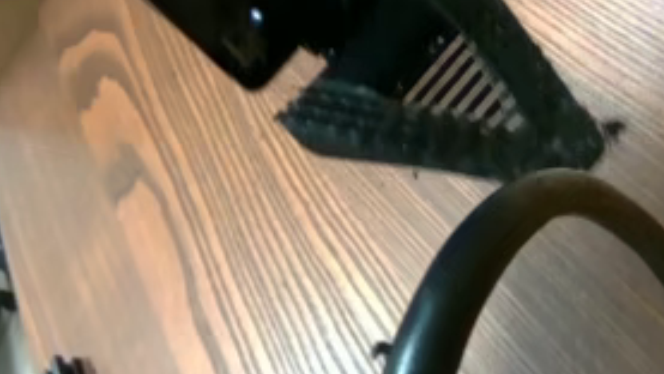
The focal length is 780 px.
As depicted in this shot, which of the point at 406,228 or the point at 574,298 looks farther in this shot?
the point at 406,228

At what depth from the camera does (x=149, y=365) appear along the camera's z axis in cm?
48.5

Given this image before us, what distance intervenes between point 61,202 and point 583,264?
0.47 m

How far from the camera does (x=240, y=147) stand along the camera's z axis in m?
0.47

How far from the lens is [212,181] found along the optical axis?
0.49 metres

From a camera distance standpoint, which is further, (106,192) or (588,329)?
(106,192)

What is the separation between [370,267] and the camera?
0.37 metres

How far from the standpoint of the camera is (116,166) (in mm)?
585

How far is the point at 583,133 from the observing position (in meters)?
0.17

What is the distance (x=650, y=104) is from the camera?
286 mm

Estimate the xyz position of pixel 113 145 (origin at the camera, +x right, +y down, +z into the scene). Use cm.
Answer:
(-16.3, -3.2, 59.7)

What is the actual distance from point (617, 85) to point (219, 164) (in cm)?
26.2

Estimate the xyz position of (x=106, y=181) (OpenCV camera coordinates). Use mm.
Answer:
(-166, -4, 589)

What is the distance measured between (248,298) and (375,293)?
0.312 feet

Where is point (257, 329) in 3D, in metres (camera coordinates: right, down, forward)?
(-0.039, 0.076, 0.419)

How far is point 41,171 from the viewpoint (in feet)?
2.24

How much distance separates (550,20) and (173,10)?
0.21 meters

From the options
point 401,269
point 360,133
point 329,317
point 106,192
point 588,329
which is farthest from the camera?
point 106,192

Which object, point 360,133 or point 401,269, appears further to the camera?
point 401,269

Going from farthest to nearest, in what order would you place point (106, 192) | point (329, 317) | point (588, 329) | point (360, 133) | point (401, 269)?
point (106, 192) → point (329, 317) → point (401, 269) → point (588, 329) → point (360, 133)

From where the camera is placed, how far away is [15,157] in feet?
2.41

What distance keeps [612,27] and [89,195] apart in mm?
425

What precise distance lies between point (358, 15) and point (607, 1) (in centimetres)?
16.3
